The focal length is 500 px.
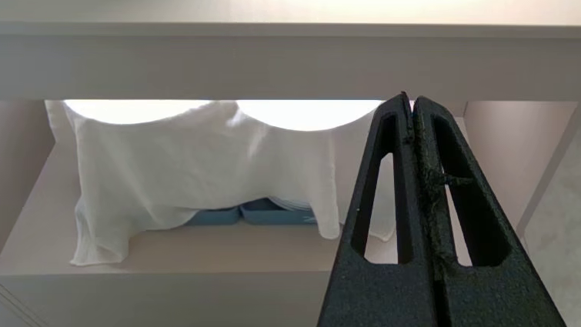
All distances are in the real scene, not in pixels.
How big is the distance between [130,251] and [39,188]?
22.1 cm

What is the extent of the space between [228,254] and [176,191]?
0.442 feet

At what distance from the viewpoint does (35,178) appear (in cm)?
95.5

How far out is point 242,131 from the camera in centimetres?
70.9

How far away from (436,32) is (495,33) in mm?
53

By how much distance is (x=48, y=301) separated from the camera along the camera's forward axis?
0.935m

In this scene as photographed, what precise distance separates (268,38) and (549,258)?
103.5cm

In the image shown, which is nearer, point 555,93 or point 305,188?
point 555,93

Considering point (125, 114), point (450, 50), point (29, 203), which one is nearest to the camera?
point (450, 50)

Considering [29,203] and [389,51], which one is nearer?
[389,51]

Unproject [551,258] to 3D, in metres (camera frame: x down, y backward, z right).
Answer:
(0.238, -1.167, 0.643)

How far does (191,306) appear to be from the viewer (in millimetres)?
941

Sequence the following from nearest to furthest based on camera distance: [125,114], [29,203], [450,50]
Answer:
[450,50], [125,114], [29,203]

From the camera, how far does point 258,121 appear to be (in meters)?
0.685

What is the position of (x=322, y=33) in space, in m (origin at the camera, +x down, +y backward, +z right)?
(-0.113, -0.433, 0.028)

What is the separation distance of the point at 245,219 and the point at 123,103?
10.69 inches

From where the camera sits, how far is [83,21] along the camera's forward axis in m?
0.444

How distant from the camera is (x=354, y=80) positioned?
0.476 metres

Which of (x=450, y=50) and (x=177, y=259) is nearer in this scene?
(x=450, y=50)

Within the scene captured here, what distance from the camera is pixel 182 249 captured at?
0.856 metres

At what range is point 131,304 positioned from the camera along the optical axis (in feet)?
3.065

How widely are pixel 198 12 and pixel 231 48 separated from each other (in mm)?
40

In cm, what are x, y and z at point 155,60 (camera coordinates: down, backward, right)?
(-9.4, -47.5, -11.9)
